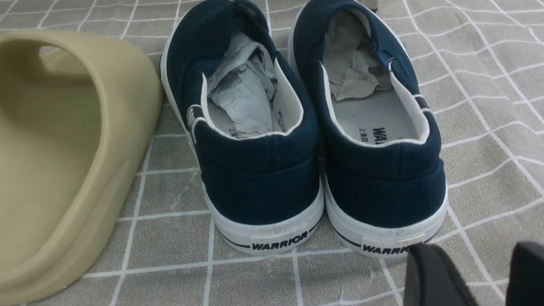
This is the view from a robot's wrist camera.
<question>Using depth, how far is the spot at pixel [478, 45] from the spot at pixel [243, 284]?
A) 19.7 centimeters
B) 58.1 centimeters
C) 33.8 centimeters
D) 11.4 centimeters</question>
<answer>C</answer>
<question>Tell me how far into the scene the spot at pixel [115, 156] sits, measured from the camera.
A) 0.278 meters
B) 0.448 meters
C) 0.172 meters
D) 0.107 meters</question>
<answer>A</answer>
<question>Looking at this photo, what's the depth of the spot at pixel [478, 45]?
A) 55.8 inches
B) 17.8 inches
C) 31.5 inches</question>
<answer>B</answer>
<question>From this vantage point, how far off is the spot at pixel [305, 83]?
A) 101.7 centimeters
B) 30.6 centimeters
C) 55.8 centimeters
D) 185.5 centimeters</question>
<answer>B</answer>
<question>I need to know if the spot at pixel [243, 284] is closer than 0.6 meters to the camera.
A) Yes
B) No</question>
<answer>A</answer>
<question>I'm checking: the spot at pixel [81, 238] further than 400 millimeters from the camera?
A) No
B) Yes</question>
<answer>A</answer>
